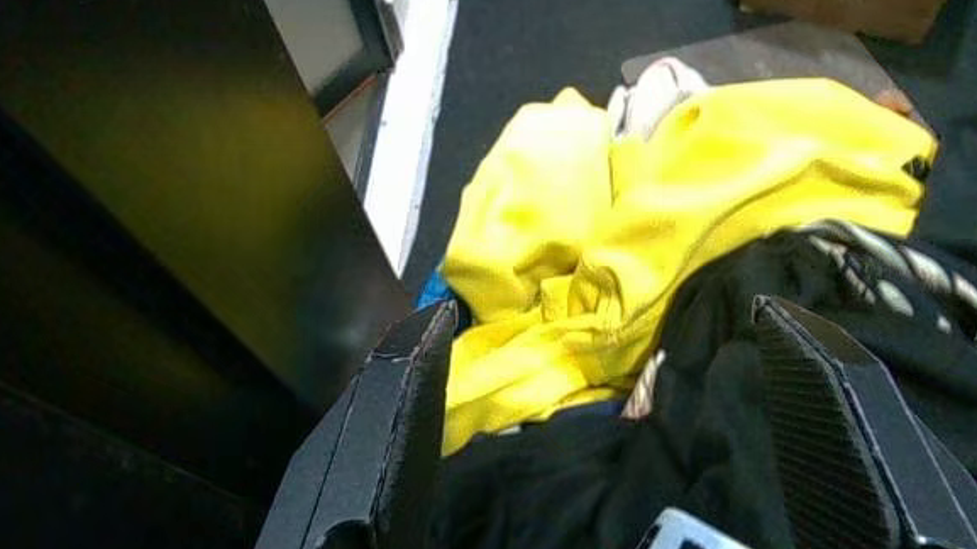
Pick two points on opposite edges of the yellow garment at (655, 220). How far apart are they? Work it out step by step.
Actual size ≈ 20.7 cm
Opposite edges: (453, 289), (925, 130)
Size in pixels = √((925 − 453)² + (289 − 130)²) = 498 px
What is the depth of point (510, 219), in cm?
28.4
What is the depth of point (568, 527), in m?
0.191
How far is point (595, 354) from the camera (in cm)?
26.2
